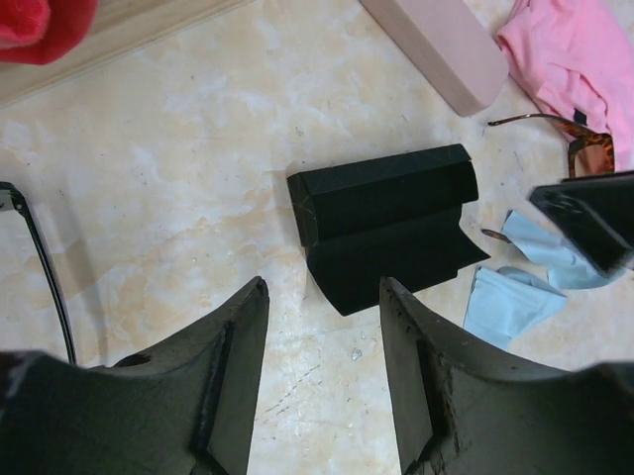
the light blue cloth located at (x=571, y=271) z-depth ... 39.9 cm
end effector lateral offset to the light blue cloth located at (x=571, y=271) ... right 25.7 cm
